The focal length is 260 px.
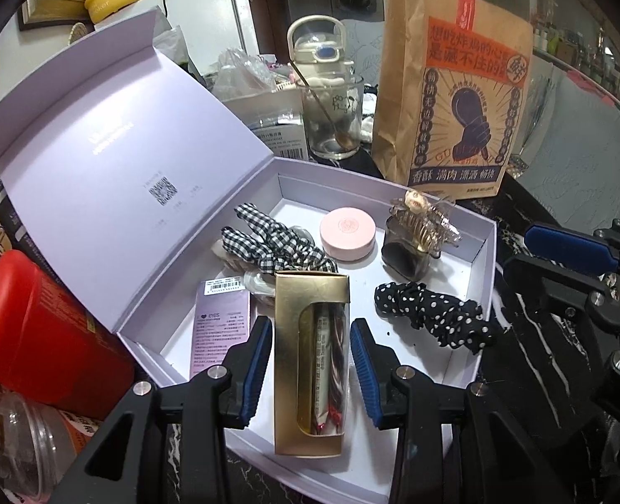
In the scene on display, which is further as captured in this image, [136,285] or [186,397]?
[136,285]

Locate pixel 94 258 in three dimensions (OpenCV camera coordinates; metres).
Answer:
(-0.162, 0.004, 0.141)

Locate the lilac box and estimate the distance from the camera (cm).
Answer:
[481,242], 18.8 cm

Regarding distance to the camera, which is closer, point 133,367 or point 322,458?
point 322,458

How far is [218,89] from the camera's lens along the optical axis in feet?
0.926

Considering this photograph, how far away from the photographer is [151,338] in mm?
173

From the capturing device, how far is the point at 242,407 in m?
0.066

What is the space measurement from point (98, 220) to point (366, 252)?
0.228 meters

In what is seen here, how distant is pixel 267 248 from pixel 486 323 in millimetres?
146

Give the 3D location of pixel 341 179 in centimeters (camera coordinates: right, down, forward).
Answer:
(3.0, -6.7, 22.9)

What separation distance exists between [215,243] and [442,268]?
20.7 cm

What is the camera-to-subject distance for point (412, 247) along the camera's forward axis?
178 mm

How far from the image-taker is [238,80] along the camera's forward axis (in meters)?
0.289

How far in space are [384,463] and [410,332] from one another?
10.3 centimetres

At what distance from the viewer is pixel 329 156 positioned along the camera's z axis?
1.098 feet

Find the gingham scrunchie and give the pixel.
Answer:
[277, 247]

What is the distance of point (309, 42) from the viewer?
296mm

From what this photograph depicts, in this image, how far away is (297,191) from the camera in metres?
0.269

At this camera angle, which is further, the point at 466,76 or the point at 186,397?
the point at 466,76
